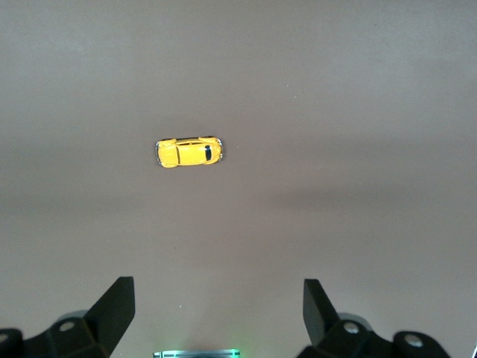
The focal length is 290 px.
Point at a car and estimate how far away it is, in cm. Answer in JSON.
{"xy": [189, 151], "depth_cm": 46.6}
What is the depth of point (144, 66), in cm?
45.5
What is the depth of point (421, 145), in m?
0.512
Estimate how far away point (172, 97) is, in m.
0.472
